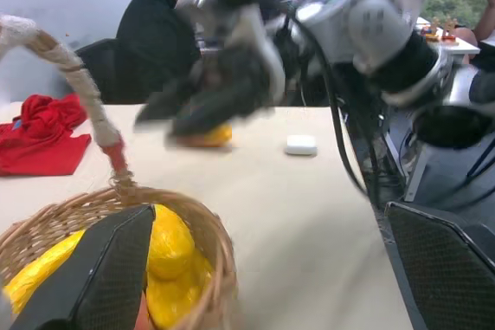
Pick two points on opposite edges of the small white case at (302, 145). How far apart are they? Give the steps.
True size ≈ 5.0 cm
Edges: (286, 145), (316, 145)
Size in the image = 316 - 286 = 30 px
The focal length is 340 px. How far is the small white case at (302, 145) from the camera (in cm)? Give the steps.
Depth = focal length × true size / size in the image = 340 × 5.0 / 30 = 56.7 cm
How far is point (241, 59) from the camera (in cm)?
24.2
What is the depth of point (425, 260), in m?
0.08
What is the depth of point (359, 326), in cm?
32.3
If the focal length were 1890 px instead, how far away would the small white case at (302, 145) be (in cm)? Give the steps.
Depth = focal length × true size / size in the image = 1890 × 5.0 / 30 = 315.0 cm
